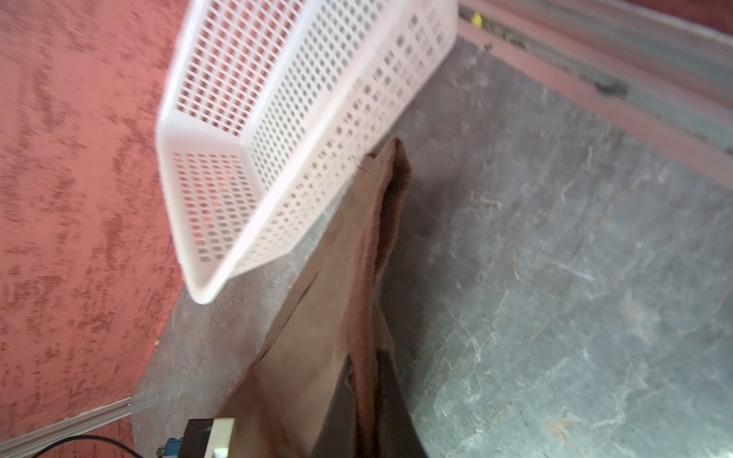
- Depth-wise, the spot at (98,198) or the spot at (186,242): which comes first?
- the spot at (186,242)
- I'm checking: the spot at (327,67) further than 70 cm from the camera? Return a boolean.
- false
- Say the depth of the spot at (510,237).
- 18.0 cm
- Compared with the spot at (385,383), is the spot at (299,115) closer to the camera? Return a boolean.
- false
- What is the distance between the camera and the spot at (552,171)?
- 16.7 cm
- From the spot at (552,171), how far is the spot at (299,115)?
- 27.2 cm
